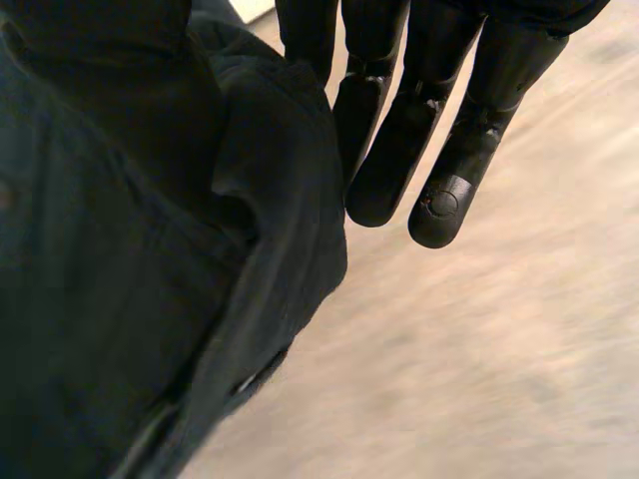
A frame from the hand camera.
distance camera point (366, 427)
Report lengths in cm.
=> 52.4
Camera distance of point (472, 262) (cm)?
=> 58.0
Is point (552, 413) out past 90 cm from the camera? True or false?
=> False.
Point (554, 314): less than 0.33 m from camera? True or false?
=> False.
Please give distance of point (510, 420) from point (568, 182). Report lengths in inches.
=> 14.3
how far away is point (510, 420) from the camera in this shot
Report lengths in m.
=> 0.496
